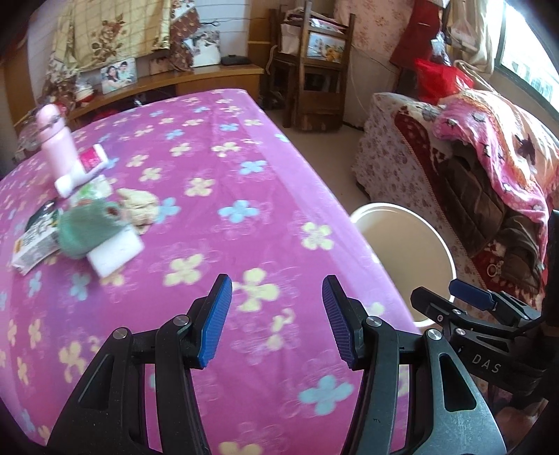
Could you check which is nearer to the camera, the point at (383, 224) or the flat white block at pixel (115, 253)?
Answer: the flat white block at pixel (115, 253)
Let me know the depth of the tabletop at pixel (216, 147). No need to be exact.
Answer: 0.34 m
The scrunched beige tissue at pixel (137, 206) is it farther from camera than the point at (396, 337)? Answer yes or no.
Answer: yes
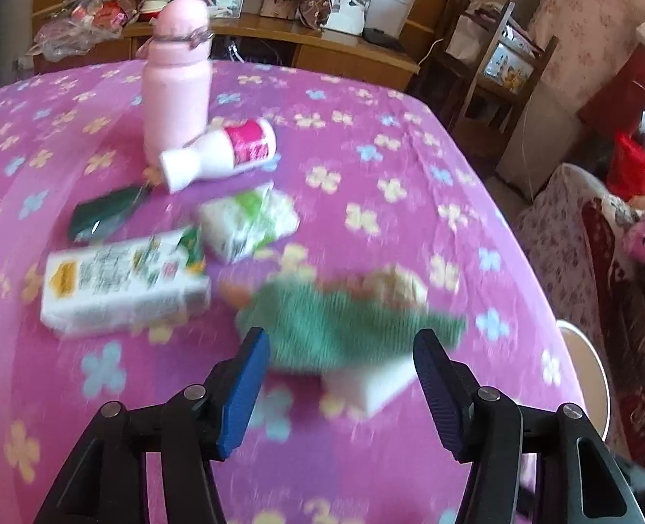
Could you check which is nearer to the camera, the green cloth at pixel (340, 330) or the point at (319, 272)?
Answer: the green cloth at pixel (340, 330)
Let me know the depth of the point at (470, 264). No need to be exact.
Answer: 0.30 m
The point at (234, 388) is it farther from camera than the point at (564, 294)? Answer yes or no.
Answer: no
